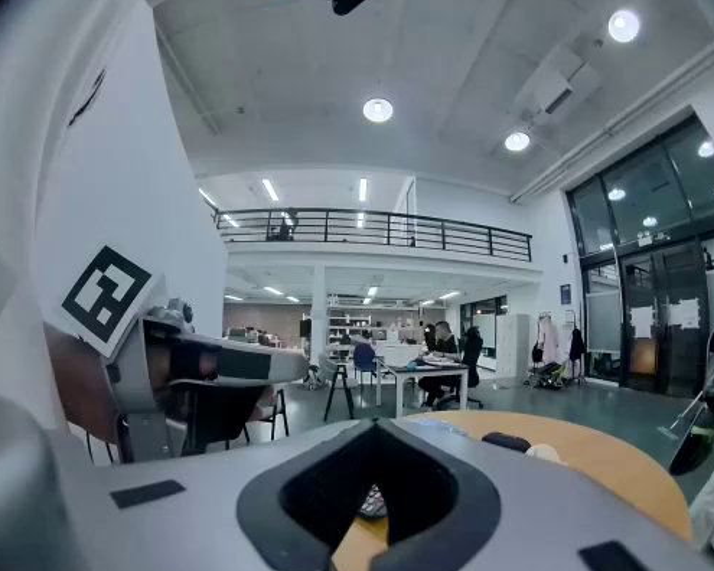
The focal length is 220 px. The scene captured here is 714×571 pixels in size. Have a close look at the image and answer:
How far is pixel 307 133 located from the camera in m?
3.716

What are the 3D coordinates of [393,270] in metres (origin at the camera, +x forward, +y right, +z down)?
(4.081, 0.676, -0.293)

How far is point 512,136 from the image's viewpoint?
9.923 ft

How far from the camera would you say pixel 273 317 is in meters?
5.335

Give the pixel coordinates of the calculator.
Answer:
[372, 501]

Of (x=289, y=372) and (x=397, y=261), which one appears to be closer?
(x=289, y=372)

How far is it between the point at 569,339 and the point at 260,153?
22.896 ft

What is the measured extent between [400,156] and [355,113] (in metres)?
1.257

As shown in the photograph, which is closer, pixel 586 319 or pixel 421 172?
pixel 586 319

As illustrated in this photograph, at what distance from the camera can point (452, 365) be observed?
1.943 meters

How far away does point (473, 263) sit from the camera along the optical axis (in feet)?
13.206

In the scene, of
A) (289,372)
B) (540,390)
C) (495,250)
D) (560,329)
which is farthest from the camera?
(495,250)

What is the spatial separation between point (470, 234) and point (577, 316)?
2745mm

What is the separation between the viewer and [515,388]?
9.663ft

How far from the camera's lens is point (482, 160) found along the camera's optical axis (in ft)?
13.138

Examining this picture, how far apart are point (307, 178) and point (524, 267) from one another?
16.697 feet

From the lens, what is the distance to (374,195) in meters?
4.967

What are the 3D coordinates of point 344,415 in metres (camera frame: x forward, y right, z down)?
(2.525, -0.199, 1.676)
